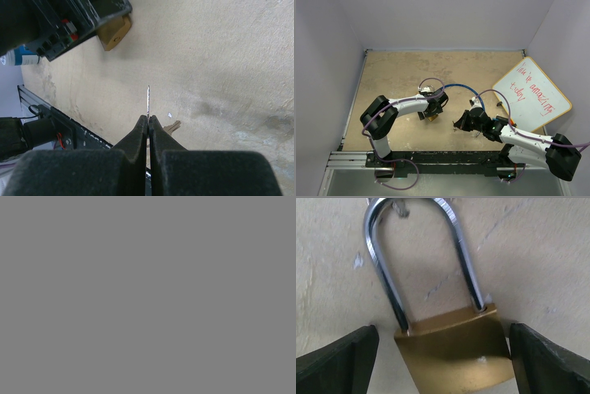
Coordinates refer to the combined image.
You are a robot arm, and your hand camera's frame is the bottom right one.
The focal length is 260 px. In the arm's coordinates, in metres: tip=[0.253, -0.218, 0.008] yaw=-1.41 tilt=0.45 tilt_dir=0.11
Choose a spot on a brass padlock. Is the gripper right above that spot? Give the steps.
Brass padlock: at (457, 356)
Spot straight below the gripper: (444, 329)
Offset right in the picture: about 0.007 m
Offset up in the picture: about -0.010 m
Picture right, in the arm's axes = (cos(yaw), sin(yaw)) = (cos(-1.41), sin(-1.41)) = (0.160, -0.987)
Picture up, in the arm's axes = (-sin(yaw), cos(yaw)) = (0.987, 0.160)
Move = offset right * picture right + offset up * picture up = 0.007 * (0.160, -0.987) + (-0.010) * (0.987, 0.160) = (-0.009, -0.009) m
New position = tip + move = (0.253, -0.218) + (-0.009, -0.009) = (0.244, -0.227) m
Distance to move = sqrt((-0.009)^2 + (-0.009)^2) = 0.013 m
Lined up (within 0.02 m)? 0.013 < 0.02, so yes
